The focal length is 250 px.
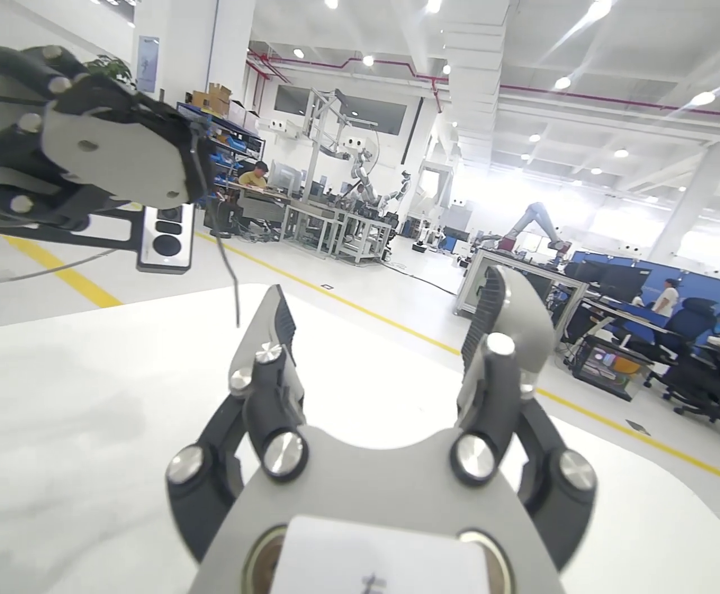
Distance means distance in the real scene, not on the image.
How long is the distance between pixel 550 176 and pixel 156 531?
25.350 feet

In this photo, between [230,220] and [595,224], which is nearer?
[230,220]

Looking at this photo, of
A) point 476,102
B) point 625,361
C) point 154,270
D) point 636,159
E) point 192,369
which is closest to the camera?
point 154,270

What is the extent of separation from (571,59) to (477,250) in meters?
3.662

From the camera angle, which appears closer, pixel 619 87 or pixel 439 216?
pixel 619 87

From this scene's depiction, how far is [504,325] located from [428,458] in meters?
0.044

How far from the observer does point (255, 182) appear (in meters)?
3.860

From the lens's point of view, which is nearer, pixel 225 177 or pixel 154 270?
pixel 154 270

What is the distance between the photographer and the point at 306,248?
13.630ft

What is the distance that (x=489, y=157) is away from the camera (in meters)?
6.238

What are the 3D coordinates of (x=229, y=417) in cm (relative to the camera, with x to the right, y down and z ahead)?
(-4.5, 4.1, 7.3)

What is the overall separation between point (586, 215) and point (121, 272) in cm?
808.3

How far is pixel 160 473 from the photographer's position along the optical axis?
0.759 feet

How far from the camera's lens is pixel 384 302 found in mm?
2977

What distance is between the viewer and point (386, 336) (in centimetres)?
218.5

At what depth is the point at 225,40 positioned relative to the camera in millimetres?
3909

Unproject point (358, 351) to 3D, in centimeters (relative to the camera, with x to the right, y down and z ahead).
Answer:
(-4.9, 15.8, 53.6)

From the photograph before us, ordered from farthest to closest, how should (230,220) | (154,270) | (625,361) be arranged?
1. (230,220)
2. (625,361)
3. (154,270)

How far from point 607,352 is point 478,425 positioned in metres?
3.399

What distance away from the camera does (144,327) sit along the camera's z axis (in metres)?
0.406

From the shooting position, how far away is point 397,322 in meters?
2.542

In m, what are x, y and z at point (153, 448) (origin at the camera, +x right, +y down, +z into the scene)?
(-0.227, 0.169, 0.249)

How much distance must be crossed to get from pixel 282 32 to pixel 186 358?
7214 mm
